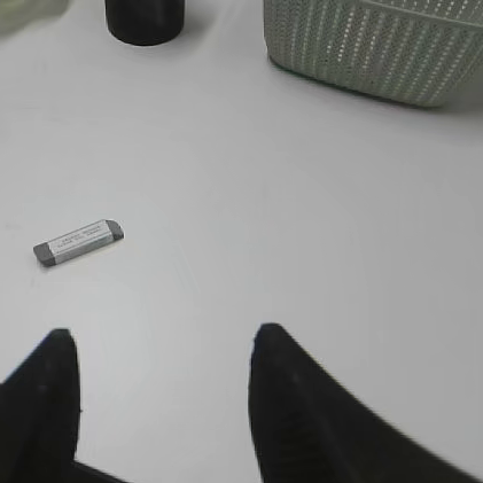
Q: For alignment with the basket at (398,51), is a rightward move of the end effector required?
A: yes
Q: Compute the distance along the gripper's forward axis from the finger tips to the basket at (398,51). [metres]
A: ~0.356 m
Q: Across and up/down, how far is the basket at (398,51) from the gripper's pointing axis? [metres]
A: 0.184 m to the right; 0.035 m up
